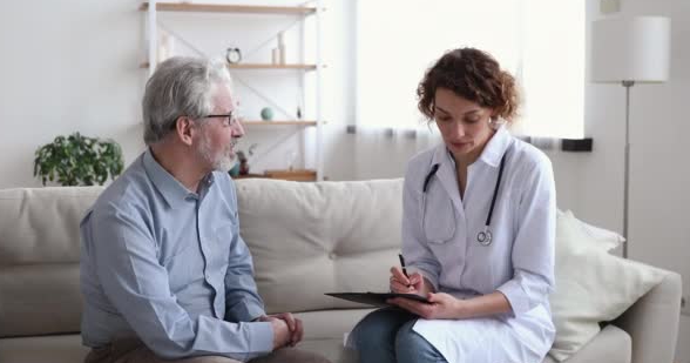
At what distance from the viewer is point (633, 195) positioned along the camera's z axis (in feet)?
11.8

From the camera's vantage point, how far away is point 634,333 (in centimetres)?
230

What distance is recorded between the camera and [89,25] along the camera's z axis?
233 inches

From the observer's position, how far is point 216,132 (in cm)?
194

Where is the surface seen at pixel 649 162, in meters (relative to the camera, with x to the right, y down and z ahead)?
(1.32, -0.08, 3.51)

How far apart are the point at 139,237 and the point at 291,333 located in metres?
0.44

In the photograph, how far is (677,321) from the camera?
89.9 inches

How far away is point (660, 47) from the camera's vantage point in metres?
3.17

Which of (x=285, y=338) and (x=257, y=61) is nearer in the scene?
(x=285, y=338)

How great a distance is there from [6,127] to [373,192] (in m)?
4.10

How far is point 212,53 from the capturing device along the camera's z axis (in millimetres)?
6137

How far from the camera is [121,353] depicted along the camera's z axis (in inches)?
73.7

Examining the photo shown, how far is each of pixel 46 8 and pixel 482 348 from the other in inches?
194

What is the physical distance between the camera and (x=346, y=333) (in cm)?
233

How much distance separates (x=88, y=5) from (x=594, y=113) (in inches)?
150

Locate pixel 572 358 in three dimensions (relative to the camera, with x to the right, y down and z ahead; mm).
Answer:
(612, 478, 2192)

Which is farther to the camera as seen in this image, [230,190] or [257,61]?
[257,61]

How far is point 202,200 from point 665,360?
1.36m

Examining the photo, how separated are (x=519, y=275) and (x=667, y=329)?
1.99 feet

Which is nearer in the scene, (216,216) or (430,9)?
(216,216)

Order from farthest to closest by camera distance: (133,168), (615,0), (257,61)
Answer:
1. (257,61)
2. (615,0)
3. (133,168)

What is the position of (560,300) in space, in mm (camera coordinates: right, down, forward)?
(602, 331, 2272)

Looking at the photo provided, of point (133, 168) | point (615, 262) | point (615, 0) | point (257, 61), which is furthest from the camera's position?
point (257, 61)
